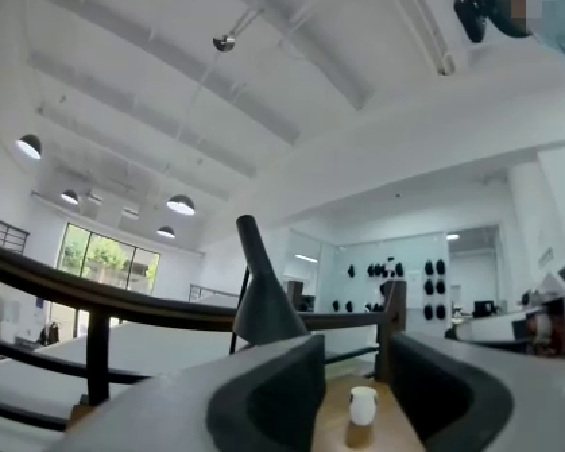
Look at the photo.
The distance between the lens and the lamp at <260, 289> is 0.40 m.
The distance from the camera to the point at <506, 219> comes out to 2.08 m.
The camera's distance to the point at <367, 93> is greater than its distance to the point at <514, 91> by 1.68 m.
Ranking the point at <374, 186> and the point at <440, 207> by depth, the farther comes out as the point at <440, 207>.
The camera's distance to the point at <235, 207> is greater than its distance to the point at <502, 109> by 4.48 m.
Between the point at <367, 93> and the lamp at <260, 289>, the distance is 3.32 m.
